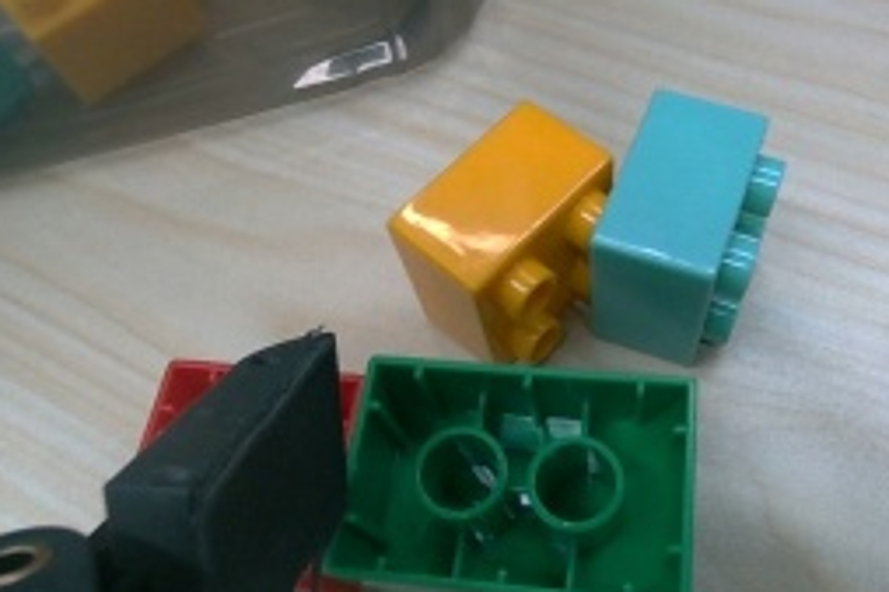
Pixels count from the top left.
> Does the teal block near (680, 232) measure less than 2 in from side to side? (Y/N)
Y
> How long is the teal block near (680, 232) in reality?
Best guess, 1.6 in.
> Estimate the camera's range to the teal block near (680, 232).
I'd say 4.4 in.
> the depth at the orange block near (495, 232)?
Approximately 4.5 in.
